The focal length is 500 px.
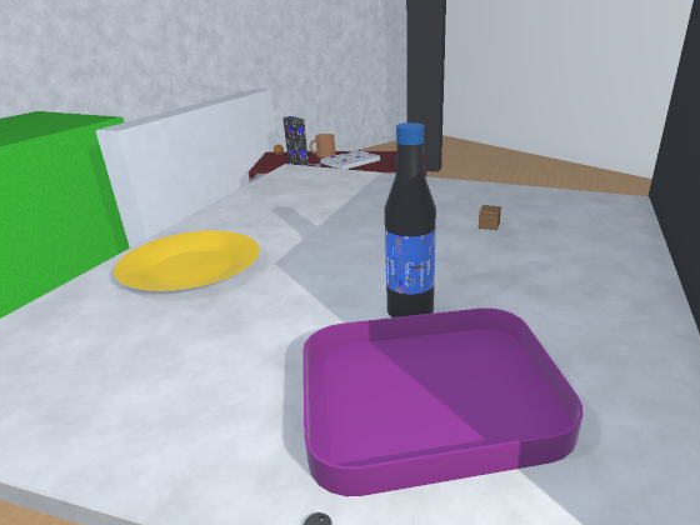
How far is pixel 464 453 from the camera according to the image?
1.282 ft

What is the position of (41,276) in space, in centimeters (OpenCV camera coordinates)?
(-102.7, 5.1, 186.9)

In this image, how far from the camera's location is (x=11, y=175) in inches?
68.46

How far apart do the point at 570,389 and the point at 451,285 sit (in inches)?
10.58

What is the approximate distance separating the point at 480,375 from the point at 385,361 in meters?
0.103

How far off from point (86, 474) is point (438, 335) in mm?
358

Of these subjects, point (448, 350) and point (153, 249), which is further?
point (153, 249)

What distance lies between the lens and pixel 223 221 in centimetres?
94.4

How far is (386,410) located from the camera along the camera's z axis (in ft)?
1.570

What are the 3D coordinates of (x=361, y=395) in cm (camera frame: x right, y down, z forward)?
(1.4, 13.2, 50.0)

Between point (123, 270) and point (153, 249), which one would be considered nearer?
point (123, 270)

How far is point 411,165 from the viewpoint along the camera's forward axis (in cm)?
54.2

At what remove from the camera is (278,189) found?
1096 millimetres

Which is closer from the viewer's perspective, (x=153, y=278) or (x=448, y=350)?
(x=448, y=350)

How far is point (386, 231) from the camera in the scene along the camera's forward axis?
0.583 metres

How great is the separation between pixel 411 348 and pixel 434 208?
0.161m

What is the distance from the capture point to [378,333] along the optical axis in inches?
22.66
